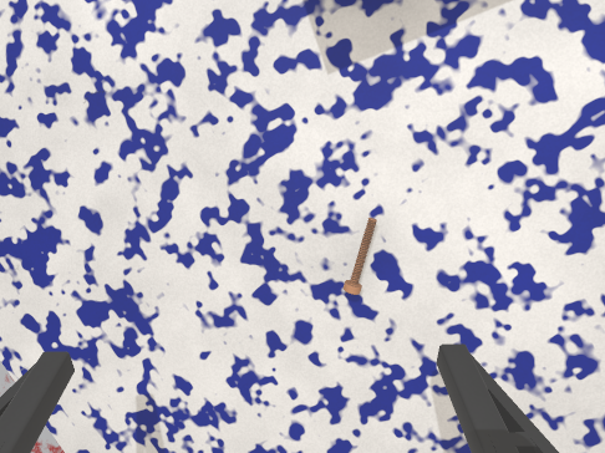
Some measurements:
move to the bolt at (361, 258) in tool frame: right by 32 mm, up by 14 mm, forward by 27 mm
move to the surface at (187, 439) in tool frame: left by 30 mm, down by 64 mm, forward by 21 mm
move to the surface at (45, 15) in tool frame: left by 73 mm, up by 82 mm, forward by 77 mm
